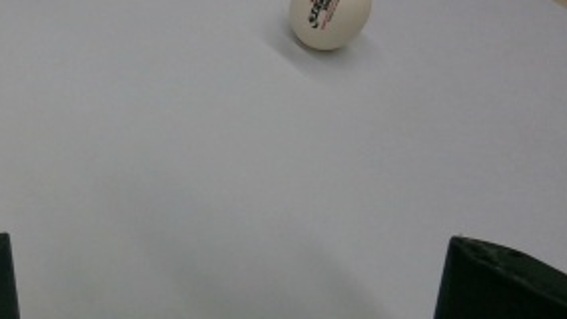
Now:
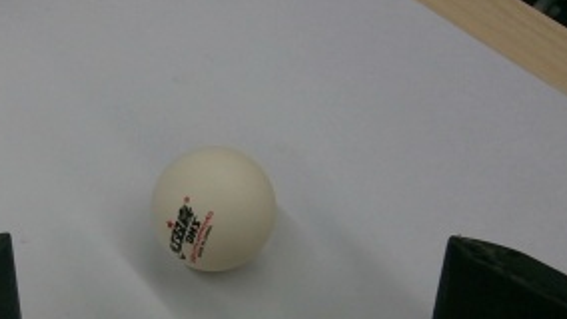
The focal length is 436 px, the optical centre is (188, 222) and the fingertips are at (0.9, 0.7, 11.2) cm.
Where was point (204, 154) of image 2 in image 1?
out of view
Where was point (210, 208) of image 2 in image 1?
out of view
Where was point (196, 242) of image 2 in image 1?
[329, 9]
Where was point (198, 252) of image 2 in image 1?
[329, 17]
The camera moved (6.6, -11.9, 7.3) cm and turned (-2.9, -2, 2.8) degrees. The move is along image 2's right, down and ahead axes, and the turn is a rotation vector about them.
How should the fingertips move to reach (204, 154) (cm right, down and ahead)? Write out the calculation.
Match in image 1: out of view, so can't triangulate
Depth by eye: about 12.9 cm
Right of the camera = (x - centre x) * depth / focal length = (204 - 188) * 12.9 / 436 = 0.5 cm
Down from the camera = (y - centre y) * depth / focal length = (154 - 222) * 12.9 / 436 = -2.0 cm
From the fingertips = (right, down, depth) - fingertips = (0.5, -2.0, 12.9) - (0.9, 0.7, 11.2) = (-0.4, -2.7, 1.7) cm
Is that point where the fingertips would close? no
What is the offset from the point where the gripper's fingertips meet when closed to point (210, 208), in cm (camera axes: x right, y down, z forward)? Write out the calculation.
Match in image 1: out of view, so can't triangulate
Depth by eye: about 12.2 cm
Right of the camera = (x - centre x) * depth / focal length = (210 - 188) * 12.2 / 436 = 0.6 cm
Down from the camera = (y - centre y) * depth / focal length = (208 - 222) * 12.2 / 436 = -0.4 cm
From the fingertips = (right, down, depth) - fingertips = (0.6, -0.4, 12.2) - (0.9, 0.7, 11.2) = (-0.3, -1.1, 1.0) cm
Is that point where the fingertips would close? maybe
